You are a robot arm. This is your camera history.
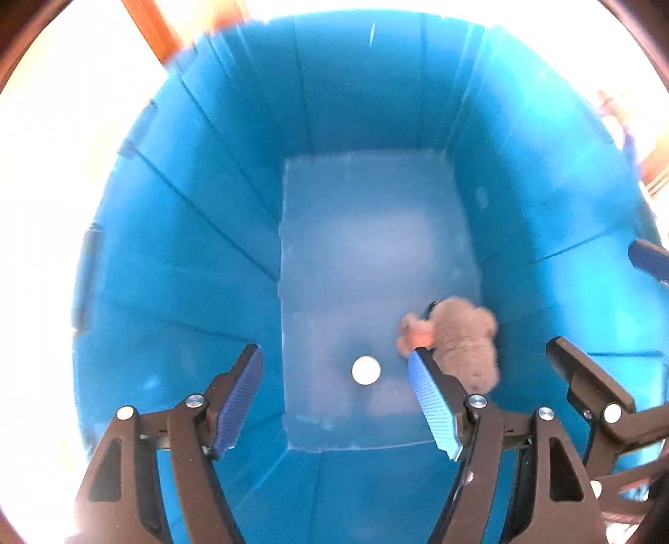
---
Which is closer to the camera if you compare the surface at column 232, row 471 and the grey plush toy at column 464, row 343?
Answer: surface at column 232, row 471
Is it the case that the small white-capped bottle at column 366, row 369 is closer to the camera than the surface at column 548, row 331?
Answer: no
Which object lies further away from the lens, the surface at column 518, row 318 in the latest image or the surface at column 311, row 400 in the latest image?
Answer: surface at column 311, row 400 in the latest image
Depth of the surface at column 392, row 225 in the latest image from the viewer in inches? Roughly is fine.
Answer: 14
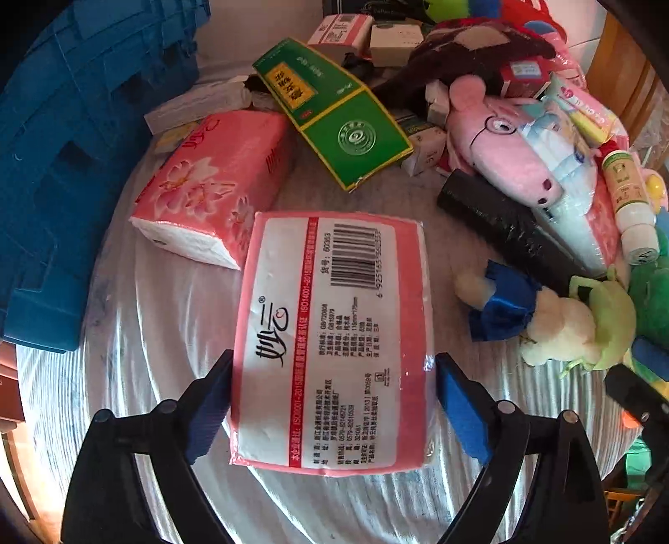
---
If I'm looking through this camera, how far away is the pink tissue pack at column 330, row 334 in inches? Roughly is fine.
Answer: 4
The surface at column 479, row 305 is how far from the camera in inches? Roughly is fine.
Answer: 5
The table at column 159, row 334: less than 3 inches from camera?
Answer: no
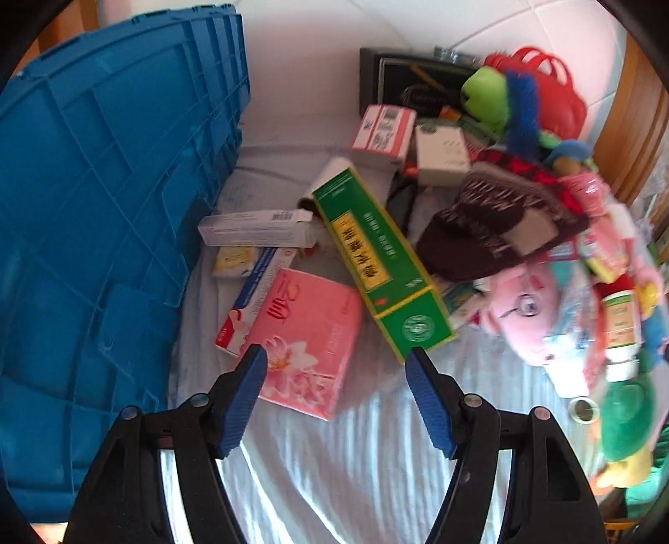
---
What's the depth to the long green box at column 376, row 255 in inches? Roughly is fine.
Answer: 8
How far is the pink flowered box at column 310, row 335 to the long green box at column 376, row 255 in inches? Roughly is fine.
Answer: 3
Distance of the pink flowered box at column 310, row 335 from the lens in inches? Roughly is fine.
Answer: 8
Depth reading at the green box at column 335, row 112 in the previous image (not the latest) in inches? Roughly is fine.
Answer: 5
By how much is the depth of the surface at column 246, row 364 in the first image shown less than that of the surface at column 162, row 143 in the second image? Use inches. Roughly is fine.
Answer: 4
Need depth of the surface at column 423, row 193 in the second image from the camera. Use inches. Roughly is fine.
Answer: 7
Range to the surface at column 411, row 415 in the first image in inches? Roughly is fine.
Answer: 11
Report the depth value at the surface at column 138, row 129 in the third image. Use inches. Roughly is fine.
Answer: 4
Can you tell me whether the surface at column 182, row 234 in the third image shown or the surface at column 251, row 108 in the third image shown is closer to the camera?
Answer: surface at column 182, row 234 in the third image shown
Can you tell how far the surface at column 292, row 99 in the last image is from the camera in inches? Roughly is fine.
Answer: 19
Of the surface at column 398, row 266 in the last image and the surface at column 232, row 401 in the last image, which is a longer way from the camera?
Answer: surface at column 398, row 266 in the last image
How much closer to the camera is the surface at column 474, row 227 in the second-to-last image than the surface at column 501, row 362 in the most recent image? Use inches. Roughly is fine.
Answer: 2
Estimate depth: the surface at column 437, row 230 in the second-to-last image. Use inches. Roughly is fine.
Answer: 7
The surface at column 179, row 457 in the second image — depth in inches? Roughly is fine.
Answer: 2
